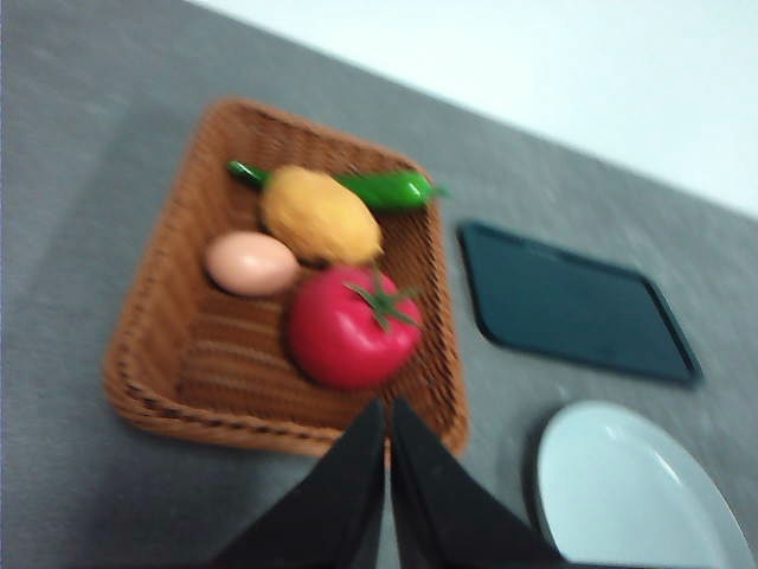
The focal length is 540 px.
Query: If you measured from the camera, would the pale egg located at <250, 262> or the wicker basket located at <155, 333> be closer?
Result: the wicker basket
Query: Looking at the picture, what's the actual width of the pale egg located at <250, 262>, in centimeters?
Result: 4.3 cm
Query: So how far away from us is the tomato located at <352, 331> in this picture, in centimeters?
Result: 30.5 cm
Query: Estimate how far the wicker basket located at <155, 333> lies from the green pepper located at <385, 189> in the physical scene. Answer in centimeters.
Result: 21.5 cm
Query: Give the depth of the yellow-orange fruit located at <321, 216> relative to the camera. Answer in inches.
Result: 14.8 in
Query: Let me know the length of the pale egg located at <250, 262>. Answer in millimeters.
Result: 61 mm
